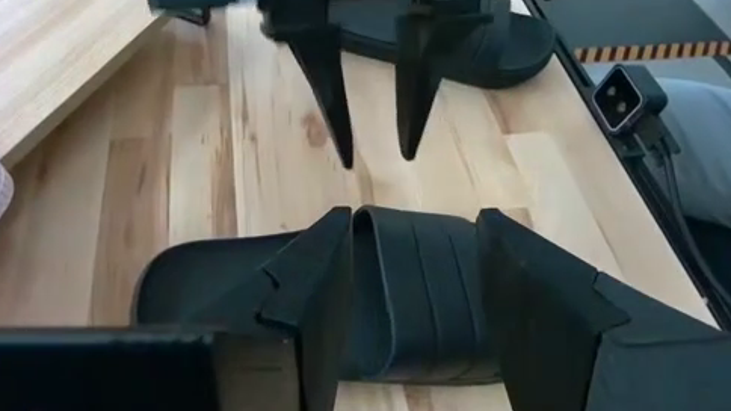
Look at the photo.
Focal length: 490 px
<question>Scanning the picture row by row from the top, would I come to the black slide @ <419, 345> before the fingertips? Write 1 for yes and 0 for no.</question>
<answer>0</answer>
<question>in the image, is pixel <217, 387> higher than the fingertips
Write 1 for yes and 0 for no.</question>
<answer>0</answer>
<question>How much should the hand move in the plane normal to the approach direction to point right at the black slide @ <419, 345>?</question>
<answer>1.2 centimeters to the right, 13.0 centimeters down</answer>
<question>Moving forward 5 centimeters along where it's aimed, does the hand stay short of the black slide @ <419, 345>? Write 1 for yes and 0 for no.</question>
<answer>1</answer>
